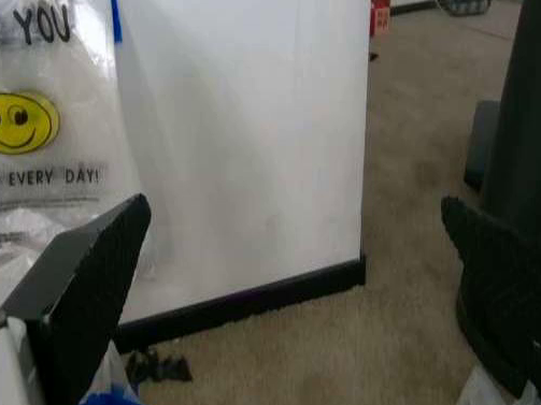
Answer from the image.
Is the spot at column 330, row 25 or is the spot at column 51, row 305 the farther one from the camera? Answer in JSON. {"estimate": "spot at column 330, row 25"}
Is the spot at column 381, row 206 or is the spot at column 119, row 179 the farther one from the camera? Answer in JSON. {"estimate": "spot at column 381, row 206"}
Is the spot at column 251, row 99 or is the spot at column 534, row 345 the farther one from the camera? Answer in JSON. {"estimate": "spot at column 251, row 99"}
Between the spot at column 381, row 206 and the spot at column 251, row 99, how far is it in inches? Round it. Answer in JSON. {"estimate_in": 21}
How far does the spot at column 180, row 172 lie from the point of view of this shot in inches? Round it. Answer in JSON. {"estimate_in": 22}
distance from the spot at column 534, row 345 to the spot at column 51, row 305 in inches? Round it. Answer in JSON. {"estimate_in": 4}
